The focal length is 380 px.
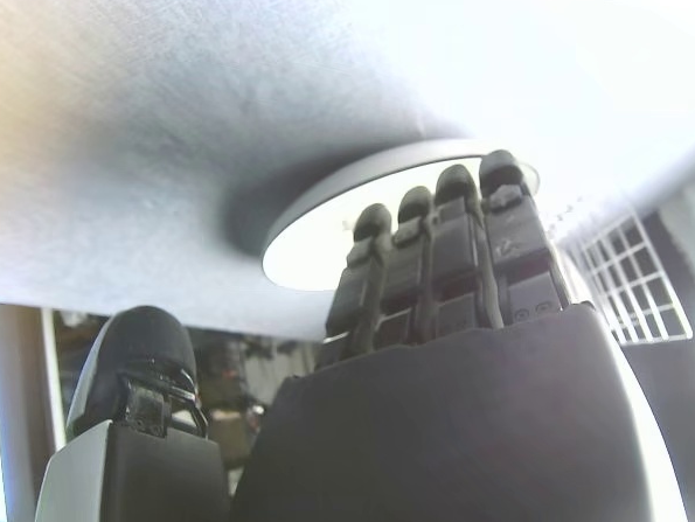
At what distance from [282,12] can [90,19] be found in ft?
0.177

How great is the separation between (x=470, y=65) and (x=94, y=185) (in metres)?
0.176

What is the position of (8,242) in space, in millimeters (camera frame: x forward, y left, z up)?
(204, 169, 9)

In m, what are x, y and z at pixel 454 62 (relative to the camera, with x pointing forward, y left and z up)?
(0.168, -0.046, 0.085)

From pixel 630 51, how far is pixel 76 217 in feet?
0.951

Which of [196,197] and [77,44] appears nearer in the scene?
[77,44]

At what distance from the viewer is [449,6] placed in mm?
140

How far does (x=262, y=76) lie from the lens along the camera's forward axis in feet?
0.496

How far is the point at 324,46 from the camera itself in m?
0.145

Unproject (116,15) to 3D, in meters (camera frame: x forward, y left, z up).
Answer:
(0.116, 0.065, 0.069)

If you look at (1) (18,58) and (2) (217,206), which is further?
(2) (217,206)

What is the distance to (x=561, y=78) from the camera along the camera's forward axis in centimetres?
19.6

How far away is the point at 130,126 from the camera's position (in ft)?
0.516

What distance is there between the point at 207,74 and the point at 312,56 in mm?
38

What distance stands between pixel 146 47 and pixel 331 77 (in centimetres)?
6.5

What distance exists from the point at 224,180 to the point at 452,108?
12.2cm

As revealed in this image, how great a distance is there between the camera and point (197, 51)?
0.440 ft

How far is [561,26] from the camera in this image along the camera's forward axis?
16.2 cm

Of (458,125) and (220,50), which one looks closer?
(220,50)

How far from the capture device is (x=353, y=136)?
198mm

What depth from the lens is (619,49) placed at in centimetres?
18.5
